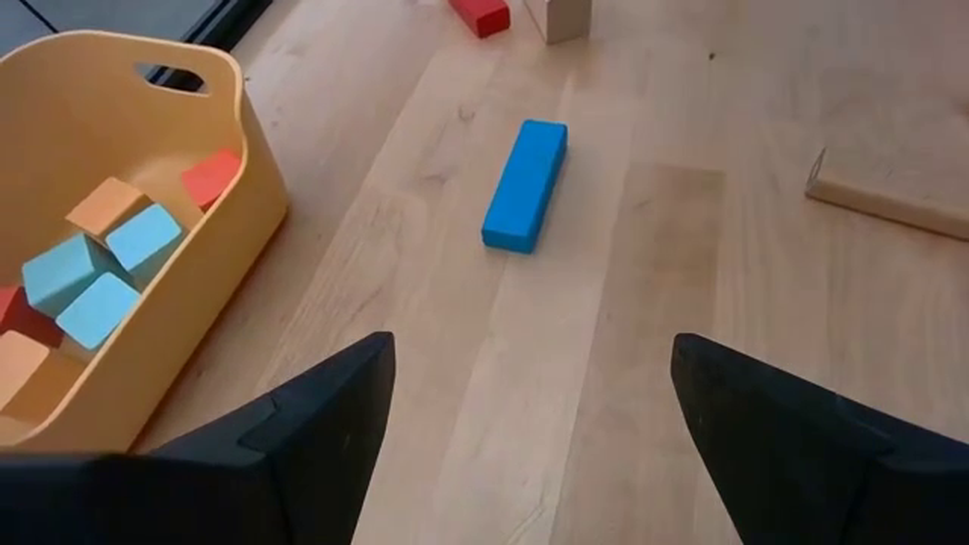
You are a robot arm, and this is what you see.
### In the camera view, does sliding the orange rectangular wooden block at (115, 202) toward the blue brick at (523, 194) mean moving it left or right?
right

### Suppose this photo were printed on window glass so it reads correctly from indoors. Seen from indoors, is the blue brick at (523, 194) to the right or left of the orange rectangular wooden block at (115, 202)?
right

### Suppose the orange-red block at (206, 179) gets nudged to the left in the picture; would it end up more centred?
no

